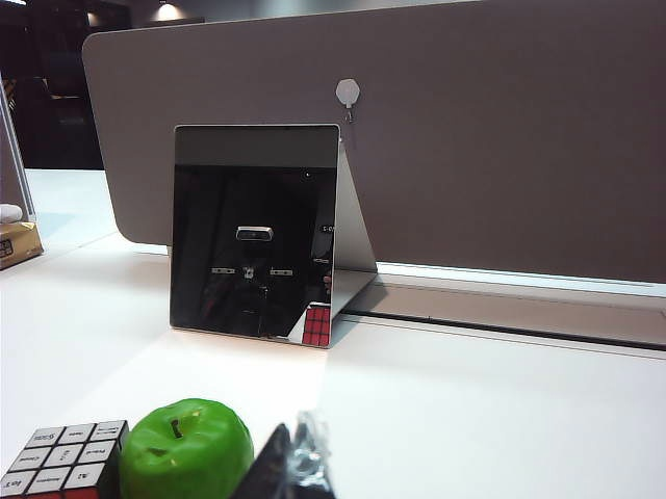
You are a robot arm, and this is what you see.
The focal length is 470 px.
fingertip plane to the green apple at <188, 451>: 10.4 cm
